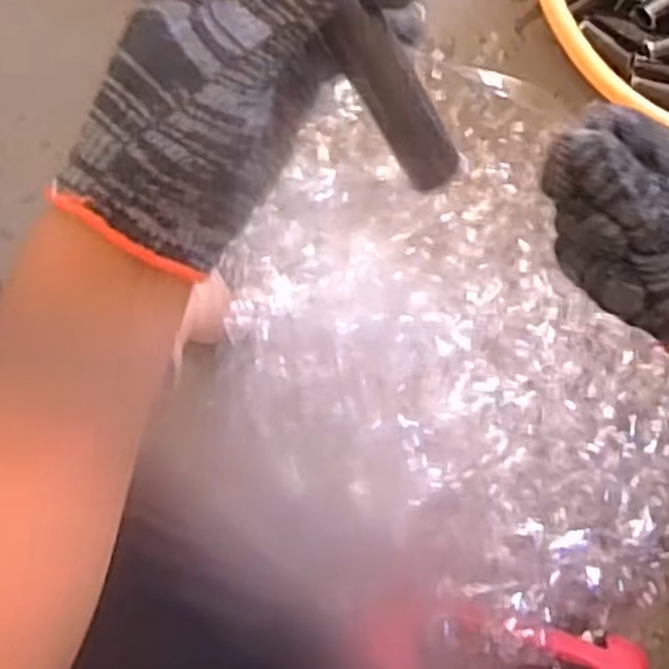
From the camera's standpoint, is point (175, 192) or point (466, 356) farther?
point (466, 356)

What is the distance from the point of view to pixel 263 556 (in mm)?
744

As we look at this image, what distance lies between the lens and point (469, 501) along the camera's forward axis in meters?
0.720

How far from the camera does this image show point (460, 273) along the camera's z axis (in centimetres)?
73.3

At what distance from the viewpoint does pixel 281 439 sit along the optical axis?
74.4cm

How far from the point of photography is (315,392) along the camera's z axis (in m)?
0.733

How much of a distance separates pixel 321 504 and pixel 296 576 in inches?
2.38

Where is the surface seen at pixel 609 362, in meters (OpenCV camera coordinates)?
(0.247, 0.025, 0.737)

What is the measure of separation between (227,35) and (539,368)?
52.3cm

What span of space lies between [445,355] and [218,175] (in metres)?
0.459

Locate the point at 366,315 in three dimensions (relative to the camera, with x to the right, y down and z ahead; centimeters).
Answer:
(2.8, -1.8, 71.3)

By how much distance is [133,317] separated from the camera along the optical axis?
299 mm

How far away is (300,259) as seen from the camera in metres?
0.742

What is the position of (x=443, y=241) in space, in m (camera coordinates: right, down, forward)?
(0.099, -0.084, 0.743)

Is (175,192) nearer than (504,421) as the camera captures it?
Yes

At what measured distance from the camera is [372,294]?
719 millimetres

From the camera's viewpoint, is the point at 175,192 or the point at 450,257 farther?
the point at 450,257

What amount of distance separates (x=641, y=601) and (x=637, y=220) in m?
0.542

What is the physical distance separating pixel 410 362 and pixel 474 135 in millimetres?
229

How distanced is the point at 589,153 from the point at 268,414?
0.471m

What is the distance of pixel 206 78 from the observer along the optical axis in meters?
0.254
